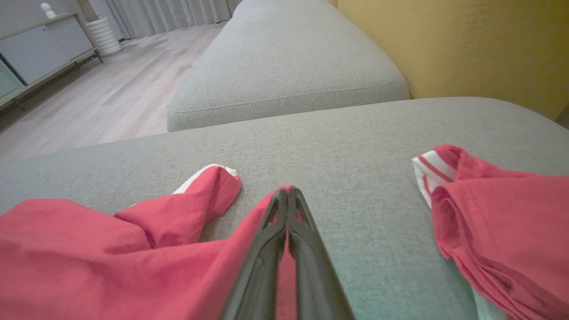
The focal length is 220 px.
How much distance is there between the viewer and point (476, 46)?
34.6cm

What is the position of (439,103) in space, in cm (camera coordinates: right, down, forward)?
(22.5, -10.8, 31.2)

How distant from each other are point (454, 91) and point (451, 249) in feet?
1.322

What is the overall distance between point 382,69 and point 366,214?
1.349ft

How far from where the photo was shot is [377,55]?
50.2 cm

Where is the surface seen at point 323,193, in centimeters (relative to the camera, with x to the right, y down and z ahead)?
(3.5, 1.4, 19.9)

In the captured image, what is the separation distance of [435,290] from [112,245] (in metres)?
0.202

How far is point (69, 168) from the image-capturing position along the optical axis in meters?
0.295

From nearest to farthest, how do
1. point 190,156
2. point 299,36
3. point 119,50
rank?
point 190,156 → point 299,36 → point 119,50

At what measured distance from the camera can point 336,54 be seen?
0.508m

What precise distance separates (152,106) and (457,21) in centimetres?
147.1

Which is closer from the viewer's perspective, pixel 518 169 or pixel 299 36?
pixel 518 169

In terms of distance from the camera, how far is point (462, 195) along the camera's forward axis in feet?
0.437

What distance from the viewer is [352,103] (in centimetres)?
44.3

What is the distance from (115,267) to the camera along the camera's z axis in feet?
0.385

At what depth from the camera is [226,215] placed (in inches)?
7.57

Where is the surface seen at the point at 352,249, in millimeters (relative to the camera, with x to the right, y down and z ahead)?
(50, 52, 160)

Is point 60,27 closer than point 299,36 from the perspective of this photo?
No

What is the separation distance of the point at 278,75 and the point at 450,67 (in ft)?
1.075

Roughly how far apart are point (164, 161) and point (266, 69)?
13.05 inches

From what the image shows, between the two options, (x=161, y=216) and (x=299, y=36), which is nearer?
(x=161, y=216)

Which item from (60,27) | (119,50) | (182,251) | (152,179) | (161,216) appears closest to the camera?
(182,251)

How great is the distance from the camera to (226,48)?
0.633 meters
